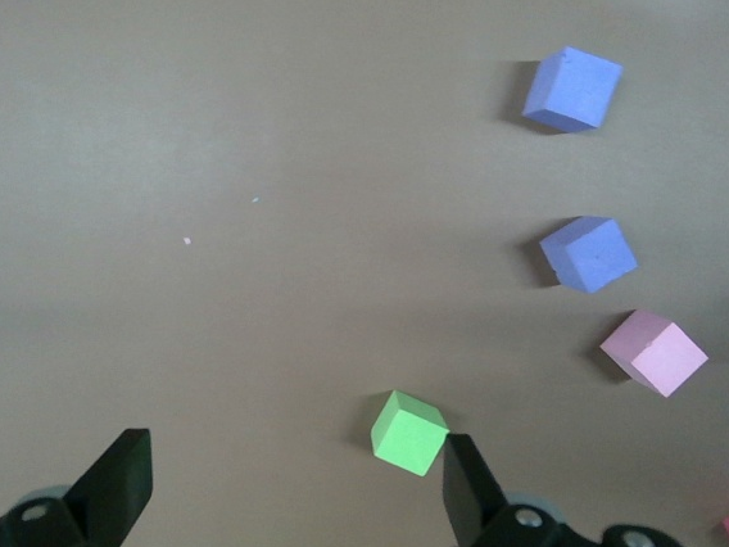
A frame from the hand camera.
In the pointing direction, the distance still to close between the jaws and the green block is 36.1 cm.
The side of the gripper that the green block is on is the right.
